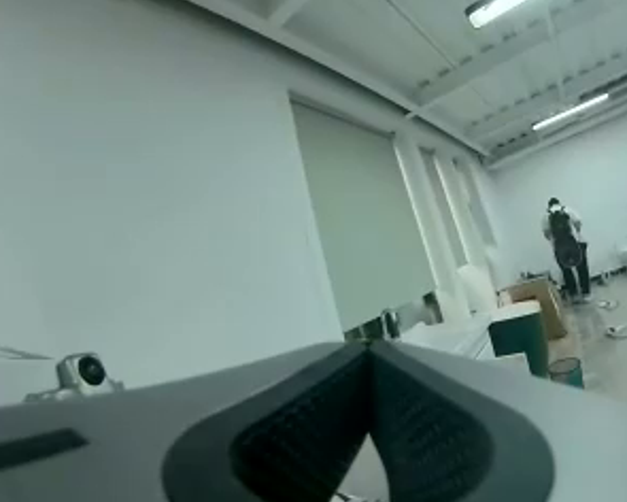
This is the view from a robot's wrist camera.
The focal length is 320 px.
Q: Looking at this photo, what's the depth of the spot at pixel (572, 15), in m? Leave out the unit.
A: 1.71
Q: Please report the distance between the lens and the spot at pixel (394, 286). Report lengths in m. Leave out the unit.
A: 2.43
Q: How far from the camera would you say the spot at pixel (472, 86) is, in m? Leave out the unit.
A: 2.96
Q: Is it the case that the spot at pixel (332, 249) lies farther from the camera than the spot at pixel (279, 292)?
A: Yes
